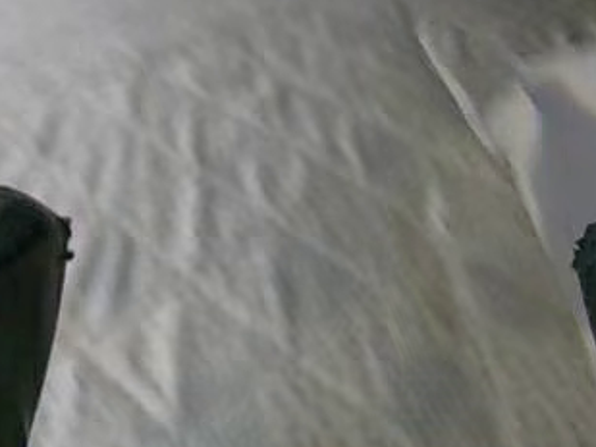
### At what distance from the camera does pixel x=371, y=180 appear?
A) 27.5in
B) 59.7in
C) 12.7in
A)

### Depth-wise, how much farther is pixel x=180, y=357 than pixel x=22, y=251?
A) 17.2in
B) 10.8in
A)

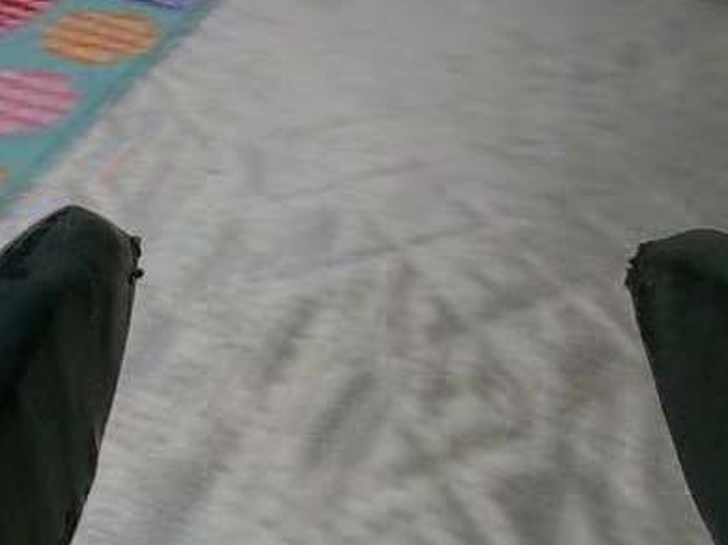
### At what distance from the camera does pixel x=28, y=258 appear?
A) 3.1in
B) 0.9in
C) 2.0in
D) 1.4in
A)

